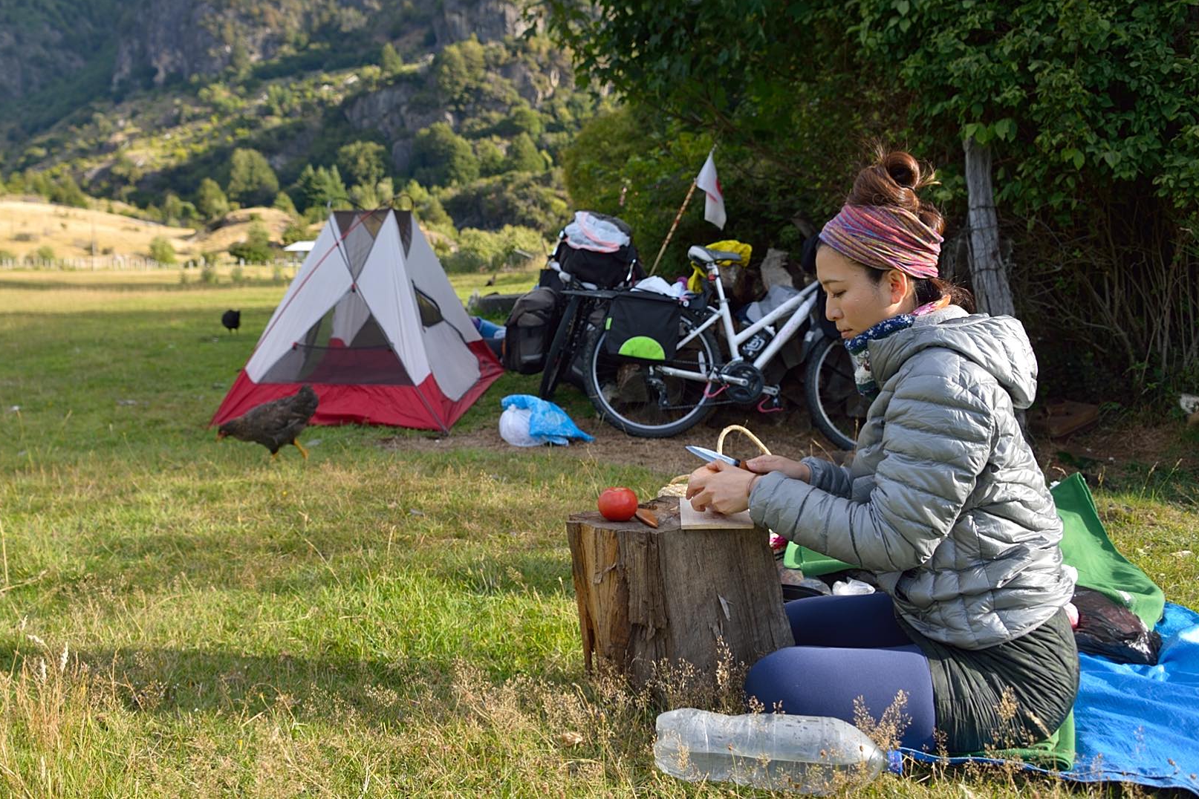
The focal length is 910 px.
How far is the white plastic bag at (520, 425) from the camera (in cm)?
654.7
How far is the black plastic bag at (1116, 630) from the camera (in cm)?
287.5
